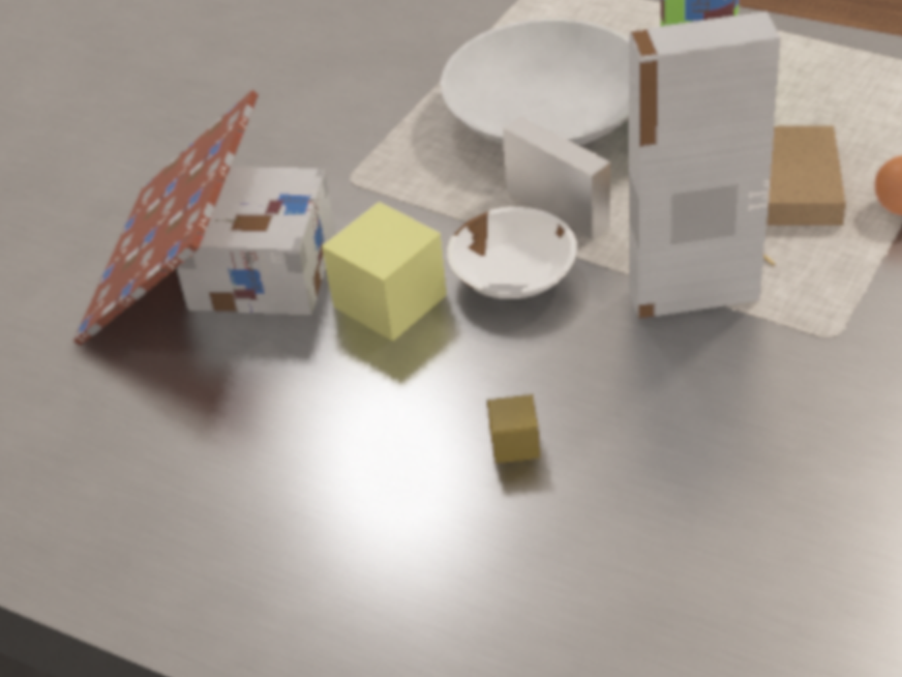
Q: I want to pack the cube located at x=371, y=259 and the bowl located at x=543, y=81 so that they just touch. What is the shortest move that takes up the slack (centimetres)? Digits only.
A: 11.4
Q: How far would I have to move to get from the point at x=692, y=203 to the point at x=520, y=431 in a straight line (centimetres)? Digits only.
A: 17.0
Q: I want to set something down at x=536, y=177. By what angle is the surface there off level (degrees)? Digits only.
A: 90
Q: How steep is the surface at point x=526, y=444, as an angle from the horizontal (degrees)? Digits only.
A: 90
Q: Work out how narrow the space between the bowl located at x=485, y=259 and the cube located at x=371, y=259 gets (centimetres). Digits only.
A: 0.5
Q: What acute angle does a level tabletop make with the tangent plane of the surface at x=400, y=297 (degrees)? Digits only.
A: 90
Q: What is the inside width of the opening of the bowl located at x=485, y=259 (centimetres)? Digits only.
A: 7.7
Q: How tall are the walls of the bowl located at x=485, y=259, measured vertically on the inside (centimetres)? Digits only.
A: 1.7
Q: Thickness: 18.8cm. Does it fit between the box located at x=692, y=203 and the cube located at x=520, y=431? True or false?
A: false
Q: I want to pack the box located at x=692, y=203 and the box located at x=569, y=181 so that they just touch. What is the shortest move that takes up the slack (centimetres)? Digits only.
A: 5.3
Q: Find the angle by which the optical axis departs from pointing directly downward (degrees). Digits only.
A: 45
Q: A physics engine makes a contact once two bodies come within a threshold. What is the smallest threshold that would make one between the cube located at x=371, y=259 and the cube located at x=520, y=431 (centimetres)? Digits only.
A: 9.8
